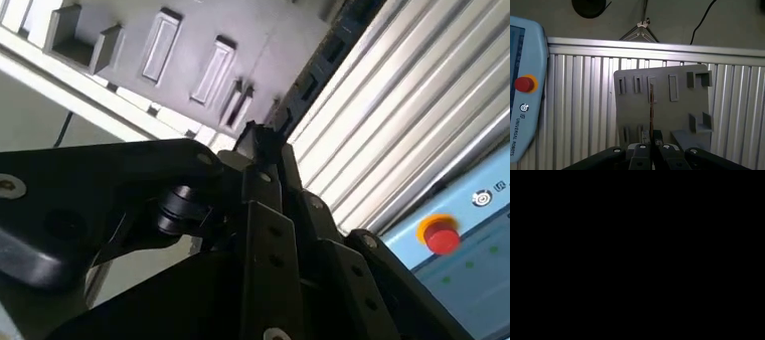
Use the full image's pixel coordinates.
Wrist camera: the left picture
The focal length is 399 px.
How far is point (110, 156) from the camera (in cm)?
9.2
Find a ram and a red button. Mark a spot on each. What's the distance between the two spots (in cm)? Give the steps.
Ram: pixel (335, 42), depth ≈ 14.5 cm
Red button: pixel (441, 236), depth ≈ 35.4 cm
Gap across the image ≈ 17.3 cm
Depth gap = 35.4 - 14.5 = 20.9 cm
Total distance = √(gap across the image² + depth gap²) = √(17.3² + 20.9²) = 27.1 cm
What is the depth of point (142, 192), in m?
0.094
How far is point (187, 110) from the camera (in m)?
0.346
